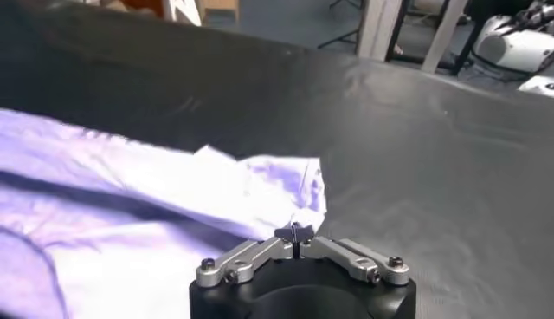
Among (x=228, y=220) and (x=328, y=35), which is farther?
(x=328, y=35)

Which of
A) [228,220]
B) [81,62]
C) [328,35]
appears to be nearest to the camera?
[228,220]

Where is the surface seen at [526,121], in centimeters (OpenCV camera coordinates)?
(35.2, -6.1, 40.2)

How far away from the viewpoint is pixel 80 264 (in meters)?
0.233

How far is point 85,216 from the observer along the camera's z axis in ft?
0.861

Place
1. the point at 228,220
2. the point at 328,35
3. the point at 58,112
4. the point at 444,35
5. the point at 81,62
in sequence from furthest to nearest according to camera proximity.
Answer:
the point at 328,35, the point at 444,35, the point at 81,62, the point at 58,112, the point at 228,220

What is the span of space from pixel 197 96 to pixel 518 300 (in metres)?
0.414

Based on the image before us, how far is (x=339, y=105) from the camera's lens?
1.329ft

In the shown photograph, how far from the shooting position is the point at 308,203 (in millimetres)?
267

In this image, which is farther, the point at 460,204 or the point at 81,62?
the point at 81,62

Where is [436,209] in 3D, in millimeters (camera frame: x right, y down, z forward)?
(163, 46, 294)

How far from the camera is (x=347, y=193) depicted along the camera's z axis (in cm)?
30.2

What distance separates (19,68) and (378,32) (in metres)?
1.155

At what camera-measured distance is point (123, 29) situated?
1.757 feet

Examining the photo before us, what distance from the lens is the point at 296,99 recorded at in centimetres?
40.9

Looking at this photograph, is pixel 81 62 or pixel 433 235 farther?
pixel 81 62

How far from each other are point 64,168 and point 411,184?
0.356 meters

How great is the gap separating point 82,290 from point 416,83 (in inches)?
19.50

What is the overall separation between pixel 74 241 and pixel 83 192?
2.08 inches

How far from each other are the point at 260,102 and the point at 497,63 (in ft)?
8.395

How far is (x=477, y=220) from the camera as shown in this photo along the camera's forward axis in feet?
0.939

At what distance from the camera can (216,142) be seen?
344mm

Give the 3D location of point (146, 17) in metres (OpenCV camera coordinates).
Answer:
(-0.271, -0.300, 0.578)
